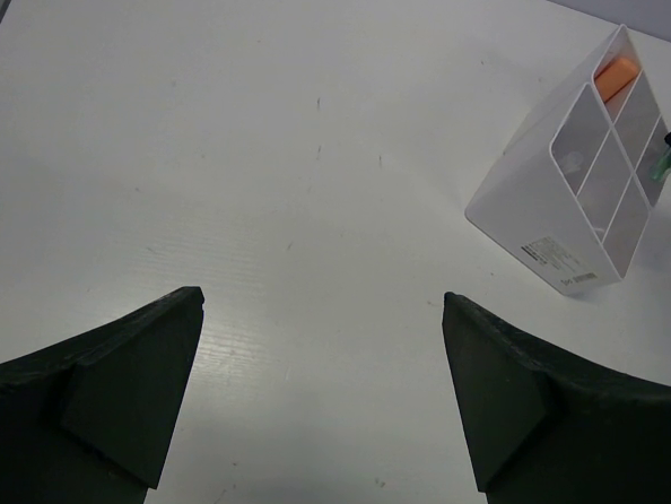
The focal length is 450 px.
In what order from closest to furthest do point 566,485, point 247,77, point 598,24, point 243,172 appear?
1. point 566,485
2. point 243,172
3. point 247,77
4. point 598,24

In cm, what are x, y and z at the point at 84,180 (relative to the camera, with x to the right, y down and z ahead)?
(-21.2, -6.0, 37.1)

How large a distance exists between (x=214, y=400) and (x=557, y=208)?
1.055ft

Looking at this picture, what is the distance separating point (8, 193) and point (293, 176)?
234 millimetres

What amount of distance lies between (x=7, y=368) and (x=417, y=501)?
35.8 centimetres

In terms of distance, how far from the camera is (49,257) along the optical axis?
1.136ft

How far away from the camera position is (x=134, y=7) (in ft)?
1.424

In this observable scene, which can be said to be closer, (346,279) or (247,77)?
(346,279)

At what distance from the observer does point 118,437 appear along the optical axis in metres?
0.095

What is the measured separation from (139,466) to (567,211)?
366 mm

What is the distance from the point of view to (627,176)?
41.0 centimetres

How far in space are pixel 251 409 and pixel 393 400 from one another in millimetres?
121

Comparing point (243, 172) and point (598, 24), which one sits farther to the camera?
point (598, 24)

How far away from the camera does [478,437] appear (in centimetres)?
11.1

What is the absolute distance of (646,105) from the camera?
43.5 centimetres

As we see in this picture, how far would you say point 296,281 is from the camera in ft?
1.284

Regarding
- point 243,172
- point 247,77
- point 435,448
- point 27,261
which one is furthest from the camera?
point 247,77

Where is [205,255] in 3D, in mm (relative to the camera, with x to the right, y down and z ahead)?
(-111, 3, 378)

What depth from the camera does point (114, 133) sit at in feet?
1.280

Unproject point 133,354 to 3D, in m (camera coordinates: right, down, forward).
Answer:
(-0.046, 0.024, 0.102)

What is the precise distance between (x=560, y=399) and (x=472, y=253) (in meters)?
0.391

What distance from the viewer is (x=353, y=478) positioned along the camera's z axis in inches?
13.94

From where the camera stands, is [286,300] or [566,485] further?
[286,300]
